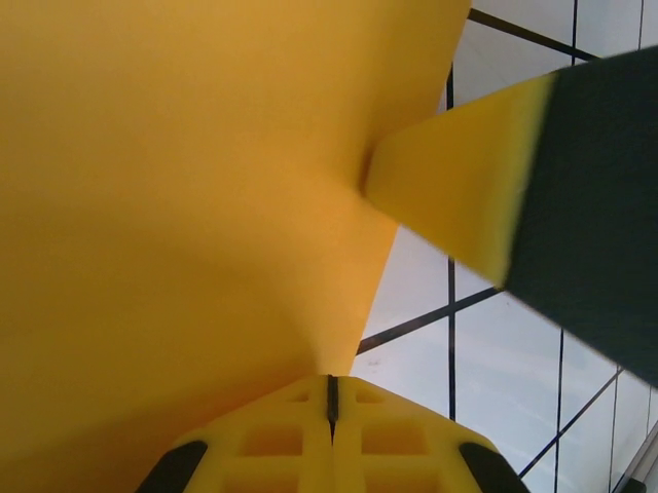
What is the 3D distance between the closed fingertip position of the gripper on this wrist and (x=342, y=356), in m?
0.016

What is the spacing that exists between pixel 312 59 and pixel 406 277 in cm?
6.9

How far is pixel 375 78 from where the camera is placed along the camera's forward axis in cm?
10.2

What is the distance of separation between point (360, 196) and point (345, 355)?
4.3 cm

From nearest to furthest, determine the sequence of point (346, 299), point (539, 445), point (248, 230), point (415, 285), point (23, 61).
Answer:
point (23, 61) → point (248, 230) → point (346, 299) → point (415, 285) → point (539, 445)

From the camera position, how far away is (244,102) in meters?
0.079

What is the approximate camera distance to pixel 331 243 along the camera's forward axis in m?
0.098

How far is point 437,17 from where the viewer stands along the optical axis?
11.7 centimetres

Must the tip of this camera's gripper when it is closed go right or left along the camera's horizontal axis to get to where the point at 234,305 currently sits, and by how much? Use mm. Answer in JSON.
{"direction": "left", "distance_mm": 20}

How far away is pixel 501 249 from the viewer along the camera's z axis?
66mm

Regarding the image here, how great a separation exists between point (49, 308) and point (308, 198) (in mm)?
53

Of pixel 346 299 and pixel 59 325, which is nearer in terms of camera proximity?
pixel 59 325

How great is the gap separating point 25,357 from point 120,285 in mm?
17

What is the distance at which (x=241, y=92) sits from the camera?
79mm

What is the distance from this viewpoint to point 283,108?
8.5cm

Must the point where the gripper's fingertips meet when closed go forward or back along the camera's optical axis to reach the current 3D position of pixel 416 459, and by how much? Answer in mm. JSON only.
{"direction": "back", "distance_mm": 35}

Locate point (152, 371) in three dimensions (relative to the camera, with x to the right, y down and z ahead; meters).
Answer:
(-0.033, 0.023, 0.076)

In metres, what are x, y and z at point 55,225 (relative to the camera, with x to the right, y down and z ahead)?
(-0.042, -0.004, 0.063)

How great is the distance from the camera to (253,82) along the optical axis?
0.262 ft

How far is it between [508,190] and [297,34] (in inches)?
2.16

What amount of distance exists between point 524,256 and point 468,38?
0.338 feet

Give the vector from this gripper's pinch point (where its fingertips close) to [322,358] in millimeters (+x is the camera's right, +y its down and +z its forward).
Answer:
(-3, -6, 9)

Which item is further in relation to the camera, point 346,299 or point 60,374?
point 346,299

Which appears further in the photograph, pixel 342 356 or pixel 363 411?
pixel 342 356

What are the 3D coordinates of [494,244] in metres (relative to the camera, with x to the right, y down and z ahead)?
(0.027, -0.001, 0.066)

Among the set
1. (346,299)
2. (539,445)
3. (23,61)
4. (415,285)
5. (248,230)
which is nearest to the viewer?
(23,61)

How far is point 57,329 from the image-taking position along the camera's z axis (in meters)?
0.065
